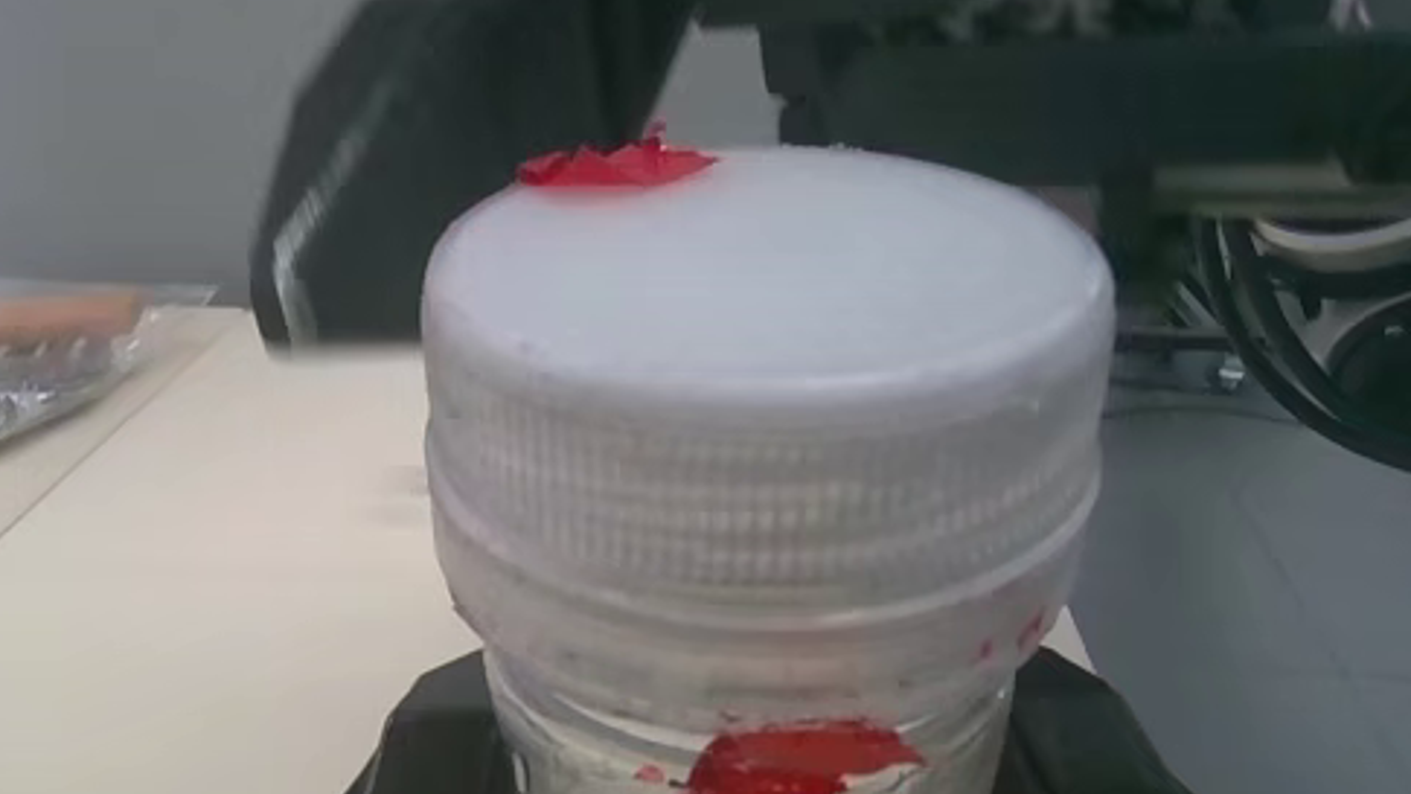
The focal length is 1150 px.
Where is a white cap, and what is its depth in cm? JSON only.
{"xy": [766, 428], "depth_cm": 5.0}
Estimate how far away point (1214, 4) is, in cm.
9.5
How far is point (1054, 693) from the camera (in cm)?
7.2
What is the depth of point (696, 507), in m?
0.052
